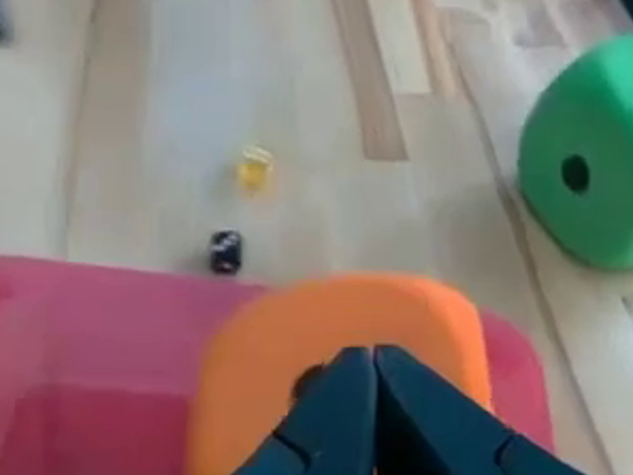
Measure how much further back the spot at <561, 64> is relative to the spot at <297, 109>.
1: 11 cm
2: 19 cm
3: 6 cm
3
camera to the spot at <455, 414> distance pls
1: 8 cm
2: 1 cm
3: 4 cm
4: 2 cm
1
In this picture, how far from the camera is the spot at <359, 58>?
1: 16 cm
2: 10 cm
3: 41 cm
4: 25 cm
3
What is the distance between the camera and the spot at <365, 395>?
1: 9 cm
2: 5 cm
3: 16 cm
1
